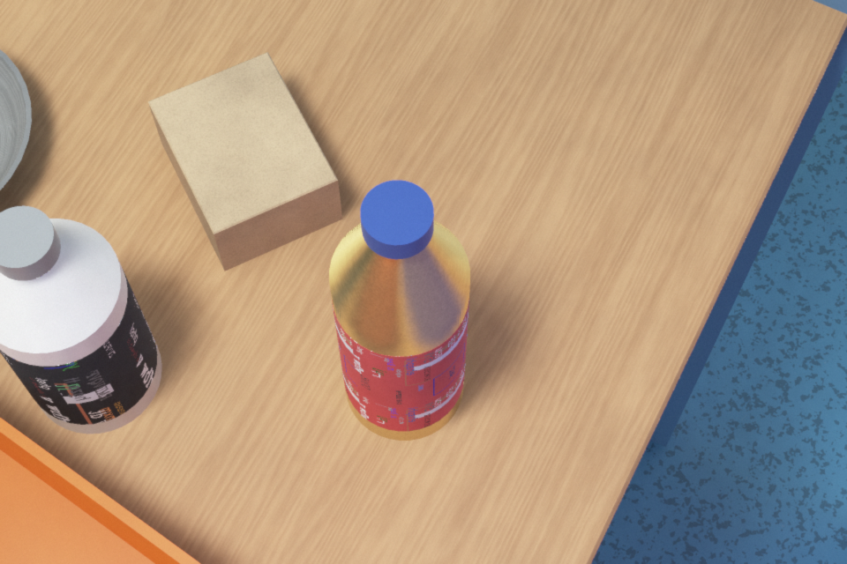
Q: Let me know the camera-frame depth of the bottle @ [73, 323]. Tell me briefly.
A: Roughly 64.3cm.
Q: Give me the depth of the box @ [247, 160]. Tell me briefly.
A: Around 76.3cm.
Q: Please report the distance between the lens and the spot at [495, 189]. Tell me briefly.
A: About 80.8cm.
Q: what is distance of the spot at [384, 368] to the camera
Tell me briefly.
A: I'd say 65.5cm.
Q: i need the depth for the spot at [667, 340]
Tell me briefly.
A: Around 76.9cm.
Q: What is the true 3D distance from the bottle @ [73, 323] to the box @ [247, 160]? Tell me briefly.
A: ~15.9cm
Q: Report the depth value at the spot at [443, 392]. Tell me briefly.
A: It's 70.1cm away.
